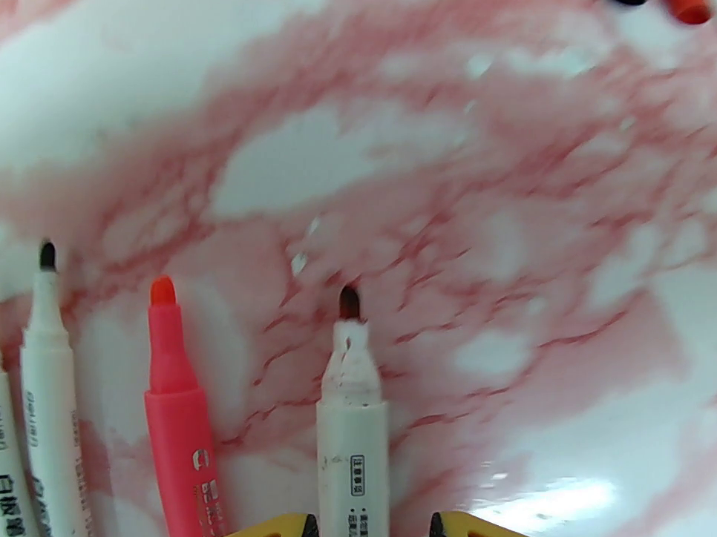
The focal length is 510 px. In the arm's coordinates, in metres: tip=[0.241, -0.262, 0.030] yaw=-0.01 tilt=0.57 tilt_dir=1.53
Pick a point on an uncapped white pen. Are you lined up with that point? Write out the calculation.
Uncapped white pen: at (350, 437)
Where the gripper would land: (344, 497)
Error right in the image ≈ 0.002 m
Error up in the image ≈ 0.014 m
Image right, in the arm's axes = (cos(yaw), sin(yaw)) = (cos(-0.01), sin(-0.01)) = (1.000, -0.010)
Image up, in the arm's axes = (-sin(yaw), cos(yaw)) = (0.010, 1.000)
Move = error right · image right + error up · image up = 0.002 · (1.000, -0.010) + 0.014 · (0.010, 1.000) = (0.002, 0.014) m
New position = tip + move = (0.241, -0.262) + (0.002, 0.014) = (0.243, -0.248) m
Distance to move = √(0.002² + 0.014²) = 0.014 m
Lined up (within 0.02 m)? 0.014 < 0.02, so yes
